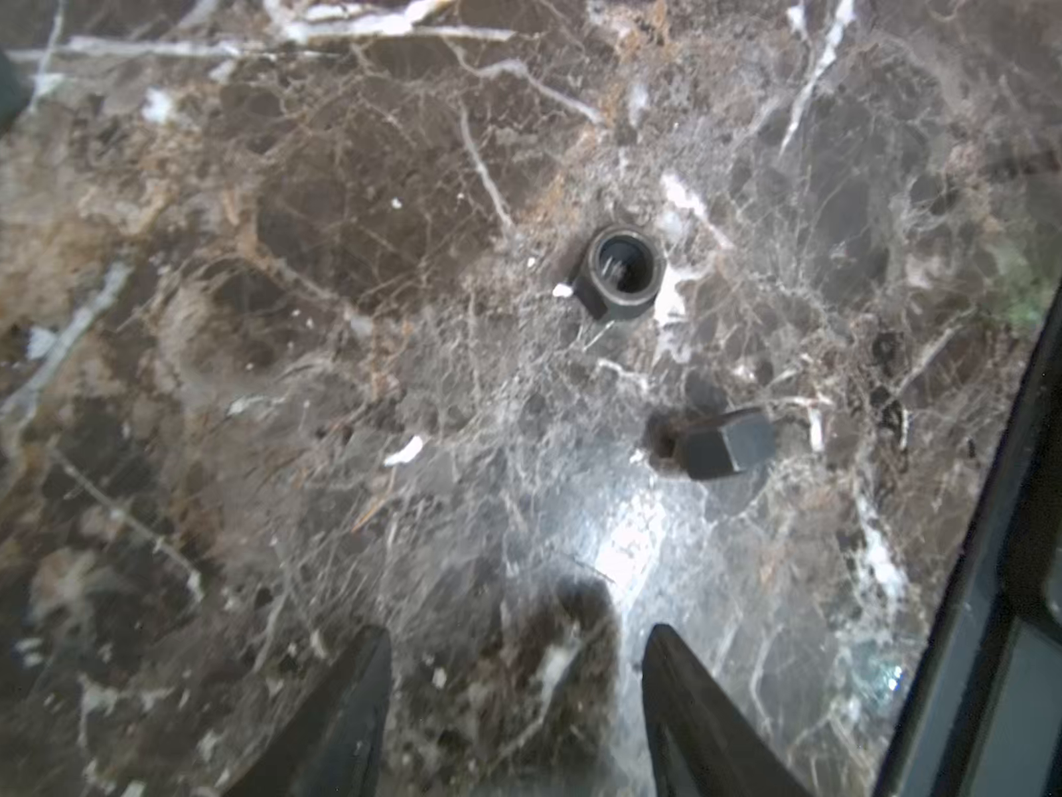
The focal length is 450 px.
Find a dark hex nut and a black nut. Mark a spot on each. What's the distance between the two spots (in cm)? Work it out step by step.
Dark hex nut: at (721, 446), depth ≈ 10.2 cm
Black nut: at (602, 294), depth ≈ 11.1 cm
Offset across the image ≈ 4.3 cm
Depth offset = 11.1 - 10.2 = 0.9 cm
Distance = √(offset across the image² + depth offset²) = √(4.3² + 0.9²) = 4.4 cm
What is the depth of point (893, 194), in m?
0.143
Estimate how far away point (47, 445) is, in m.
0.100
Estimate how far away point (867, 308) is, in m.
0.135
